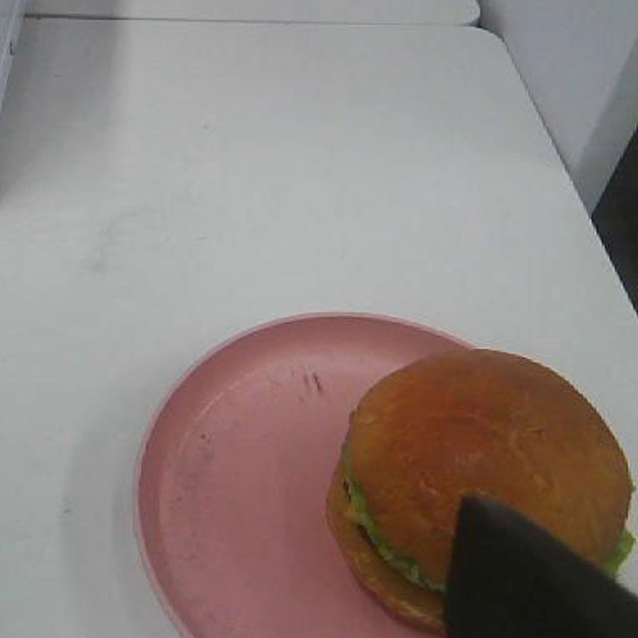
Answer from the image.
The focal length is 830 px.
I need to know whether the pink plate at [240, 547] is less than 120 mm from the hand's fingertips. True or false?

false

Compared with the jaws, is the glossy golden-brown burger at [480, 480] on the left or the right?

right

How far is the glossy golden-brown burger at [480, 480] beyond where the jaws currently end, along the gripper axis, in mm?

160

